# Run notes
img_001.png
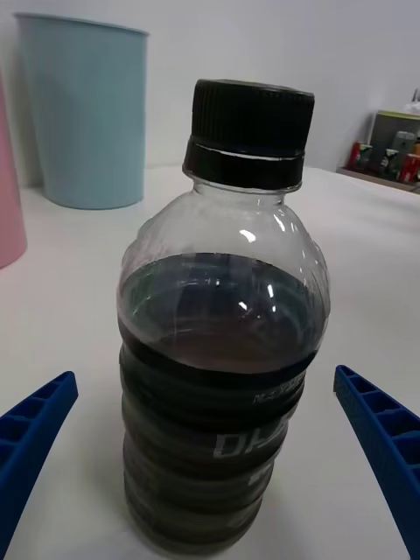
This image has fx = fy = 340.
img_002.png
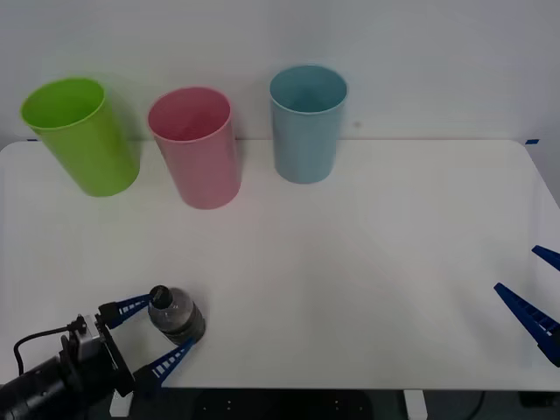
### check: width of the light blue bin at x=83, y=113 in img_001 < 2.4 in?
no

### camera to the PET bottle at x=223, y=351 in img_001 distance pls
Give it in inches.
4 in

